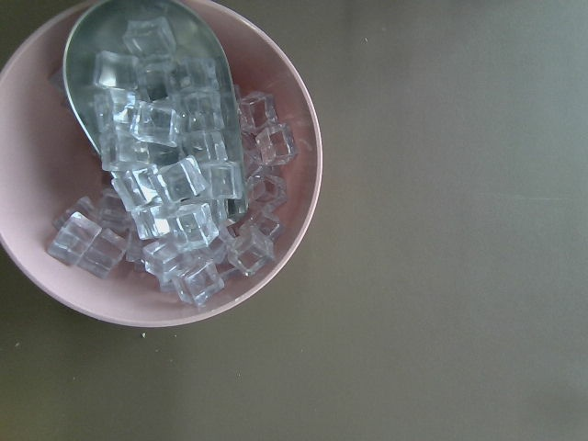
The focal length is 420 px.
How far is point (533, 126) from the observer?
14.56 inches

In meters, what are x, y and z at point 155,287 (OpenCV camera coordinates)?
(-0.099, 0.048, 0.301)

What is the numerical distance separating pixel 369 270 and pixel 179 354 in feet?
0.564

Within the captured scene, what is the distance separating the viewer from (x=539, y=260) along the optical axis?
37.0 cm

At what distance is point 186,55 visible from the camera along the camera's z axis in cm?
26.0

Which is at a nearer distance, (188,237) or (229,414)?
(188,237)

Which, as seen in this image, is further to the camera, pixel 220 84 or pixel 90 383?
pixel 90 383

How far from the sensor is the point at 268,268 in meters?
0.265

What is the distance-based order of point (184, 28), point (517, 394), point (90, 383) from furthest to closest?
point (517, 394), point (90, 383), point (184, 28)

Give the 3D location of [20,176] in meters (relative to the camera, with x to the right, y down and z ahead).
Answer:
(-0.175, -0.027, 0.271)

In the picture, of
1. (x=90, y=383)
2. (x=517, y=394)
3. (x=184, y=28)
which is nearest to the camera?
(x=184, y=28)

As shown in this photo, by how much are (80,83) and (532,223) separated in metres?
0.364

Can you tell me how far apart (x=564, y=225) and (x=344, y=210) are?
0.195 m

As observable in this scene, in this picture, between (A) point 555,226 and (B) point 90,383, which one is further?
(A) point 555,226

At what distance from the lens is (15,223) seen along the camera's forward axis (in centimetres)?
25.9

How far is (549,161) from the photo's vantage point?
1.216 ft

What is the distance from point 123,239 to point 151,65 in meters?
0.118

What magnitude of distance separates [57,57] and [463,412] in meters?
0.411

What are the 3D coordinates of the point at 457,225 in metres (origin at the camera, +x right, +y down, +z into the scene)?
(0.140, 0.006, 0.365)

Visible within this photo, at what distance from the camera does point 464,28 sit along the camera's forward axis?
36.6cm

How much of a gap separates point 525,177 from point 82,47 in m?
0.352

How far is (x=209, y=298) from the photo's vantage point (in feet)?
0.899

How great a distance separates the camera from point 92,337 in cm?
34.3
